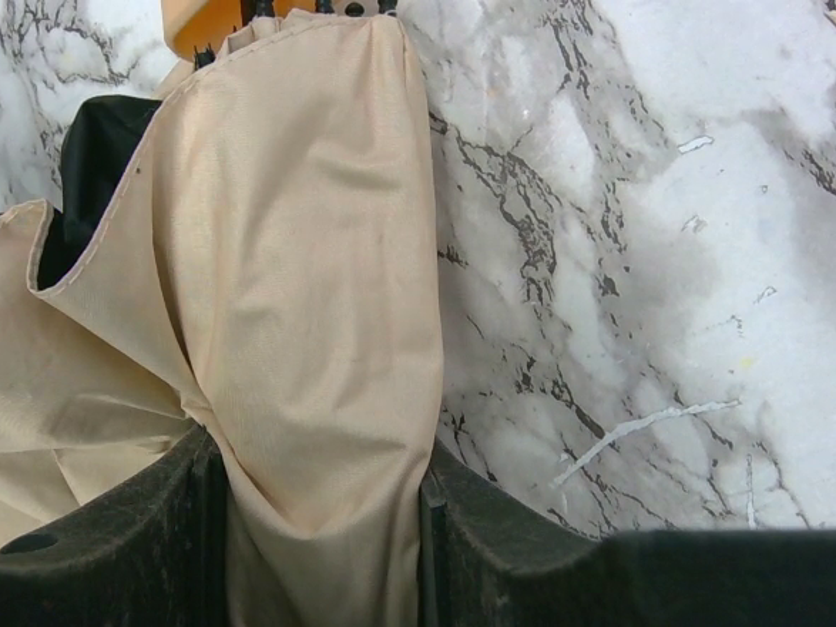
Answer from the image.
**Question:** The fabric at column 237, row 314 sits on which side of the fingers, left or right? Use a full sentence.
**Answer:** Aligning the TCP with the fabric at column 237, row 314 requires a shift to the left.

